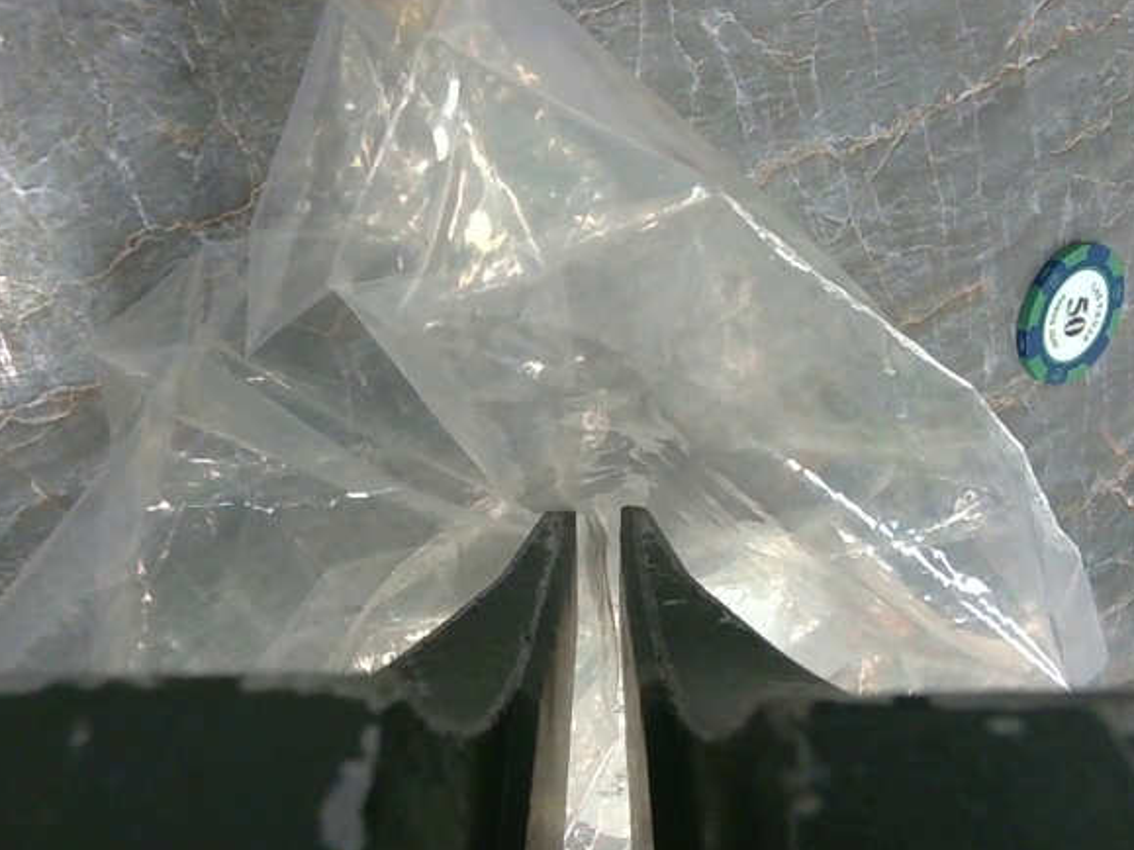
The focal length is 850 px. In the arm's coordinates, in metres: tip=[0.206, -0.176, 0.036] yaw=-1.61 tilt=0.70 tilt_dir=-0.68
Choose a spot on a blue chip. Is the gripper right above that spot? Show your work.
Blue chip: pixel (1076, 294)
Spot straight below the gripper: (535, 469)
Gap right in the image ≈ 0.158 m
Gap up in the image ≈ 0.022 m
Image right, in the arm's axes = (cos(yaw), sin(yaw)) = (cos(-1.61), sin(-1.61)) = (-0.039, -0.999)
Image up, in the arm's axes = (-sin(yaw), cos(yaw)) = (0.999, -0.039)
Move = gap right · image right + gap up · image up = 0.158 · (-0.039, -0.999) + 0.022 · (0.999, -0.039) = (0.016, -0.159) m
New position = tip + move = (0.206, -0.176) + (0.016, -0.159) = (0.222, -0.335) m
Distance to move = √(0.016² + (-0.159)²) = 0.160 m
Lined up (within 0.02 m)? 0.160 ≥ 0.02, so no
